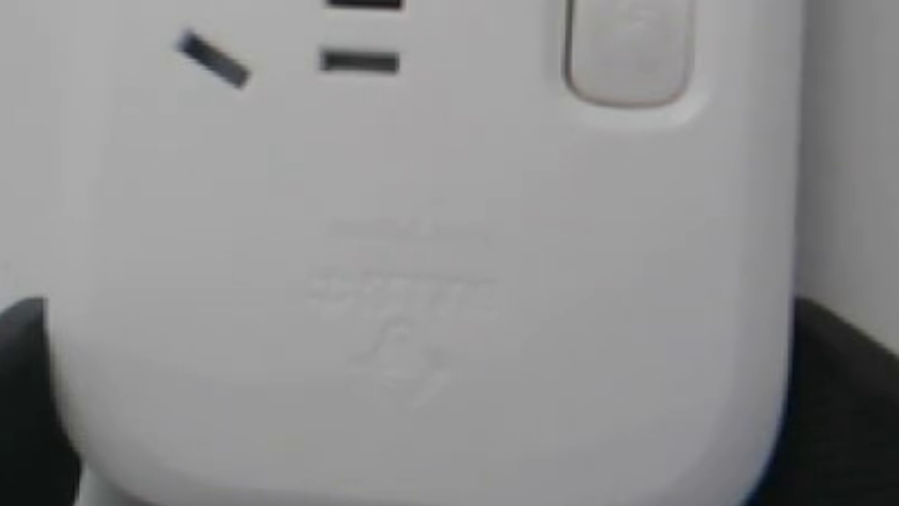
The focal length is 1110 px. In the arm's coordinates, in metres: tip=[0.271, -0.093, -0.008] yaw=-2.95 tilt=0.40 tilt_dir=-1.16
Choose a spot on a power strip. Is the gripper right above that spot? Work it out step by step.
Power strip: pixel (437, 205)
Where the gripper would land: (424, 426)
Offset right in the image ≈ 0.003 m
Offset up in the image ≈ 0.024 m
Image right, in the arm's axes = (cos(yaw), sin(yaw)) = (cos(-2.95), sin(-2.95)) = (-0.982, -0.190)
Image up, in the arm's axes = (-sin(yaw), cos(yaw)) = (0.190, -0.982)
Move = offset right × image right + offset up × image up = 0.003 × (-0.982, -0.190) + 0.024 × (0.190, -0.982) = (0.002, -0.024) m
Target = tip + move = (0.271, -0.093) + (0.002, -0.024) = (0.273, -0.117) m
Length of the move = √(0.002² + (-0.024)²) = 0.024 m
Lined up (within 0.02 m)? 0.024 ≥ 0.02, so no
